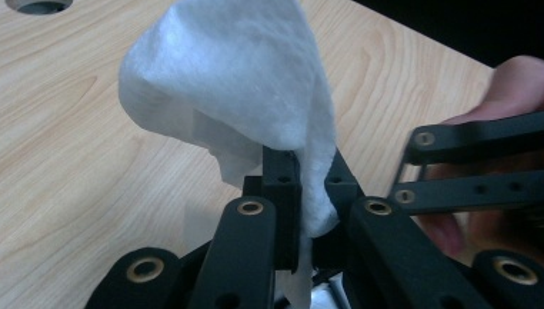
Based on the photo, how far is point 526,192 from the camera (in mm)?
98

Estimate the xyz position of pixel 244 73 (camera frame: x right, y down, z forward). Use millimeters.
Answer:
(-7, -22, 83)

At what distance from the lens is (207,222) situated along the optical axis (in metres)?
0.183

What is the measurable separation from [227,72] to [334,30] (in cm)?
28.7

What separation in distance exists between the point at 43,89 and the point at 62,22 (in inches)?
3.09

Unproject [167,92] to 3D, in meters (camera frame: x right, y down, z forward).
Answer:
(-0.029, -0.018, 0.087)

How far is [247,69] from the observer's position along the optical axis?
8.3cm

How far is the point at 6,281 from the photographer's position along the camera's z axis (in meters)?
0.145

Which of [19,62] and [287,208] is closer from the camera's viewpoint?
[287,208]

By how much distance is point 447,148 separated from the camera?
0.355 ft

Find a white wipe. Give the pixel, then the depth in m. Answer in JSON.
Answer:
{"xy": [236, 77], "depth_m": 0.084}

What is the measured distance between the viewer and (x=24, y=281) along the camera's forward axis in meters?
0.147

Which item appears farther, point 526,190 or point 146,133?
point 146,133

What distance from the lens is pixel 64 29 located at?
0.248m

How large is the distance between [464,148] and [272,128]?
0.069 metres

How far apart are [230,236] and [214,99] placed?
4.0cm

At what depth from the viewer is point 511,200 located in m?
0.099
